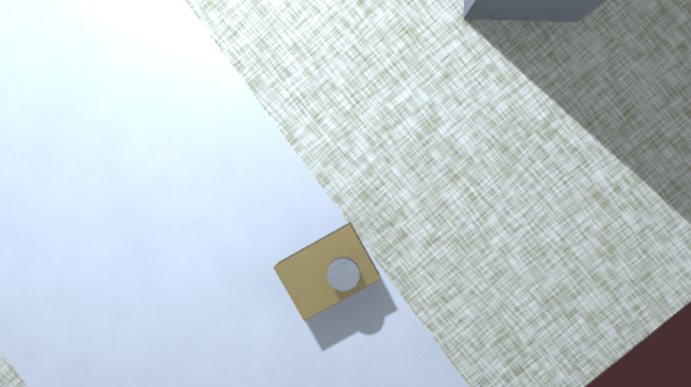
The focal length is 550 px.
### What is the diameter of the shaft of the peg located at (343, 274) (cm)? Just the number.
2.2

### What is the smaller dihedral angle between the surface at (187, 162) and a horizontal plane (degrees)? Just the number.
0

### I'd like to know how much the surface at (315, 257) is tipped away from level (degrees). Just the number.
0

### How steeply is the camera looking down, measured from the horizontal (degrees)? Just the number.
89

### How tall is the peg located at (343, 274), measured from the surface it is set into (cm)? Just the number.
1.2

